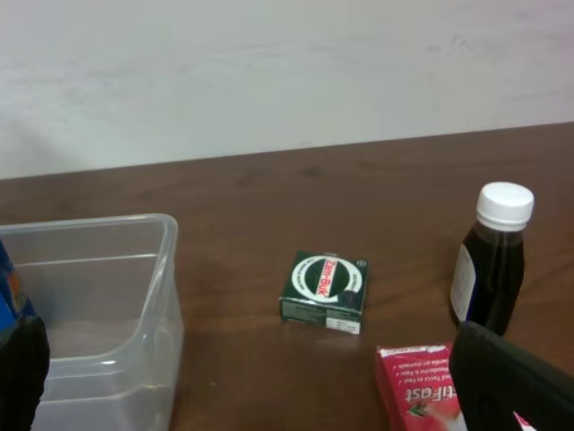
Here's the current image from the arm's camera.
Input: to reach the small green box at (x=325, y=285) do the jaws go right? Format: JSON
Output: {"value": true}
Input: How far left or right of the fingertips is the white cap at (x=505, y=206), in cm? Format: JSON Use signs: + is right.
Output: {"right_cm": 15.6}
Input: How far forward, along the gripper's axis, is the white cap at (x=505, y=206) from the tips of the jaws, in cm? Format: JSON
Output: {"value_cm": 15.3}
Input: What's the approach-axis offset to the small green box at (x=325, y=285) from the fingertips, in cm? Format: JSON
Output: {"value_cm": 19.4}
